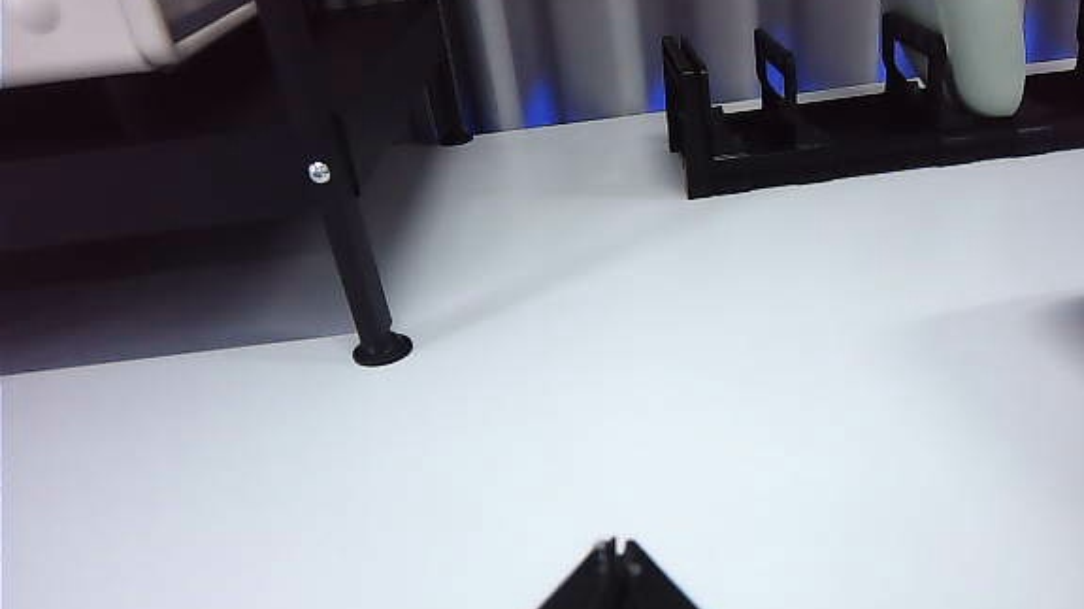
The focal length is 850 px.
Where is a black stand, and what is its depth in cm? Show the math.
Location: (785, 142)
Edge pixels: (927, 28), (942, 165)
Size in the image = √((942 - 927)² + (165 - 28)²) = 138 px
Real size ≈ 8.5 cm
Distance from the camera = focal length · real size / size in the image = 850 · 8.5 / 138 = 52.4 cm
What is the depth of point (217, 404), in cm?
39.9
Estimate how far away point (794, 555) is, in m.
0.28
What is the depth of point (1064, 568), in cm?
26.3
